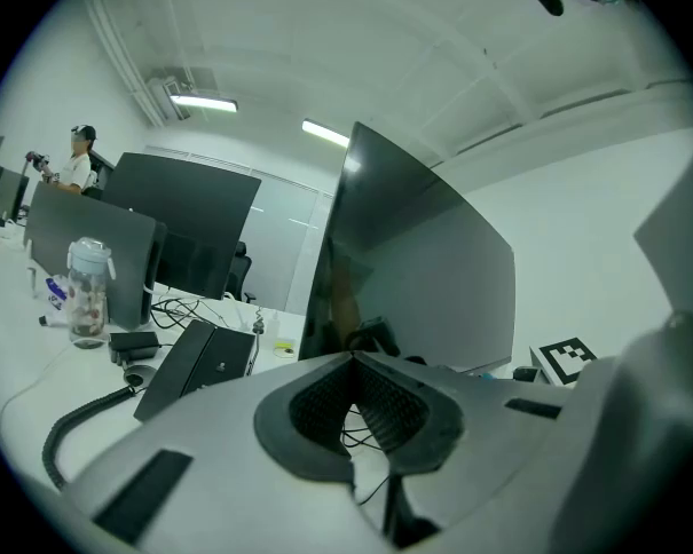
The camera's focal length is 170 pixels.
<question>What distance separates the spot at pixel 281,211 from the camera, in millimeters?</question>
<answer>About 2480 millimeters.</answer>
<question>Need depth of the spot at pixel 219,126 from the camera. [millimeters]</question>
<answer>1984 millimeters or so.</answer>
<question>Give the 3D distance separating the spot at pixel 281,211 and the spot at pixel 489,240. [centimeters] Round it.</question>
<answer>Around 270 centimeters.</answer>
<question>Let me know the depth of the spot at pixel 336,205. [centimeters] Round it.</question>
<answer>I'd estimate 18 centimeters.</answer>
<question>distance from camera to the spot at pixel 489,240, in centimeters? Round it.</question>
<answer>Estimated at 35 centimeters.</answer>
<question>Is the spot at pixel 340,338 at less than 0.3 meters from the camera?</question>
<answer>yes</answer>
